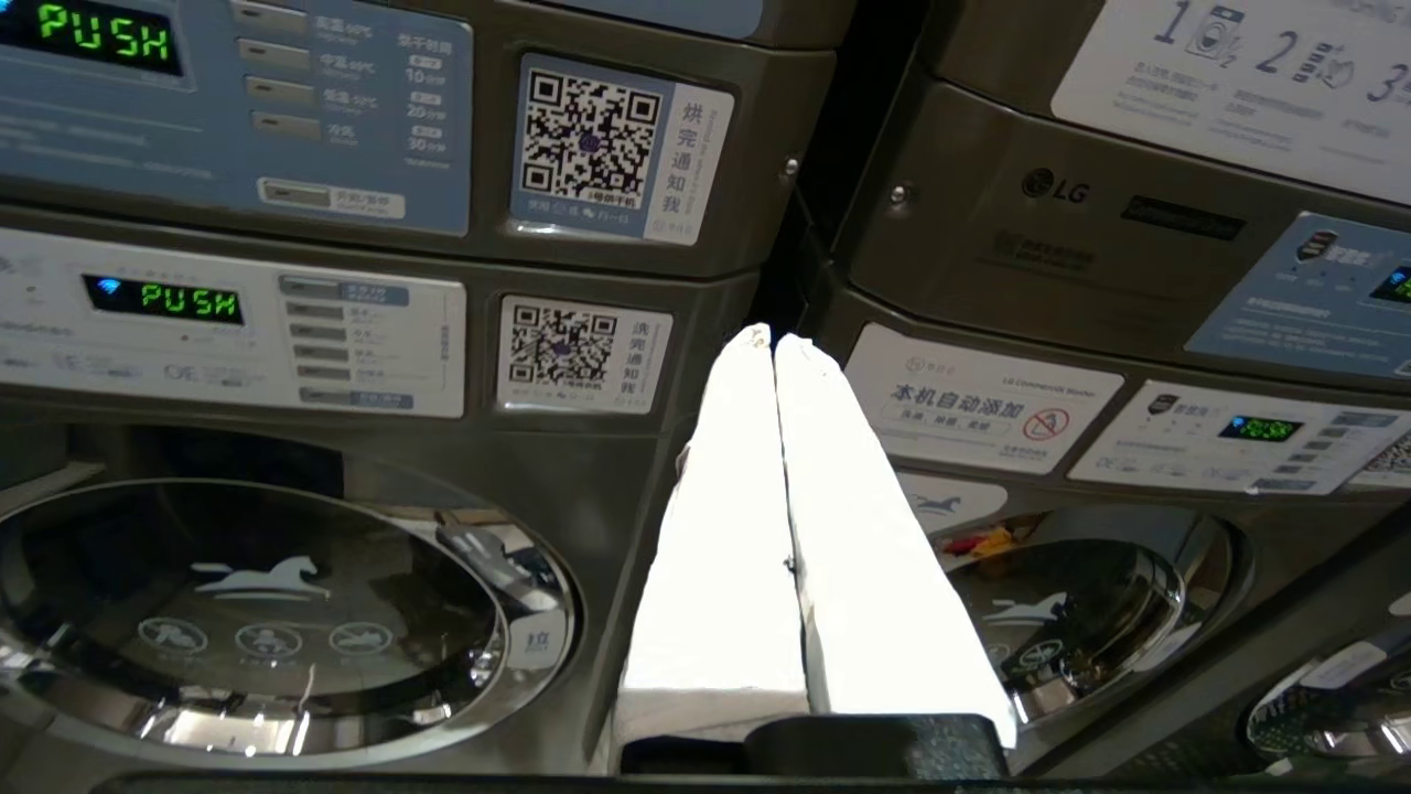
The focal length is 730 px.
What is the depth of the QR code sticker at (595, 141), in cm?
34.5
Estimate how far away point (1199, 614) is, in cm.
81.2
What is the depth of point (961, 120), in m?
0.38
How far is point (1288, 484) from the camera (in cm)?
61.1
